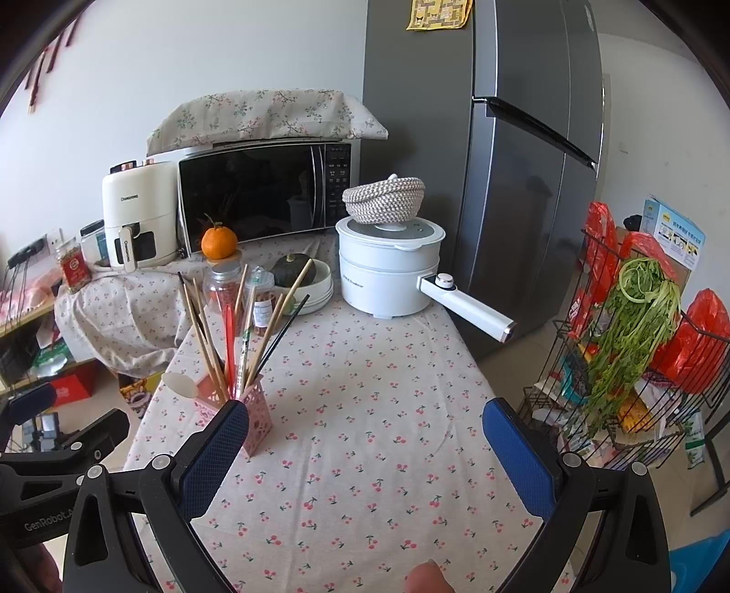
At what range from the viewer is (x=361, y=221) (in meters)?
0.559

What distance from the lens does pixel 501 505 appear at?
266 mm

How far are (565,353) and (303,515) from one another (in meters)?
0.500

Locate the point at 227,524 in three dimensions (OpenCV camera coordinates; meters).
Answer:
(-0.165, 0.241, 0.237)

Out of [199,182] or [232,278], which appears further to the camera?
[199,182]

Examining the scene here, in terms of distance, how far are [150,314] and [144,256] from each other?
0.513 ft

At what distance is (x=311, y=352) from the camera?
0.513 meters

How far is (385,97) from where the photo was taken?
709mm

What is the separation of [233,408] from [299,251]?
2.424ft

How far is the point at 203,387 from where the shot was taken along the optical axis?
0.310 metres

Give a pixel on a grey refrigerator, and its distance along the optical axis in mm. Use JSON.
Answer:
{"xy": [525, 183], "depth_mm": 586}

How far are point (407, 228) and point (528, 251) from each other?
437 millimetres

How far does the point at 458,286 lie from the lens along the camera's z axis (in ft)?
2.314

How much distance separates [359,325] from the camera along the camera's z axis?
0.589 m

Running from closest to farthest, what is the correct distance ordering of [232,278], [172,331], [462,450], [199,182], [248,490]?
1. [248,490]
2. [462,450]
3. [232,278]
4. [199,182]
5. [172,331]

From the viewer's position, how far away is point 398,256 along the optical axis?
0.511m

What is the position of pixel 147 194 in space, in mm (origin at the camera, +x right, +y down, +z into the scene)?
(-557, -320, 495)

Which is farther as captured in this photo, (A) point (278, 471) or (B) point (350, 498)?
(A) point (278, 471)
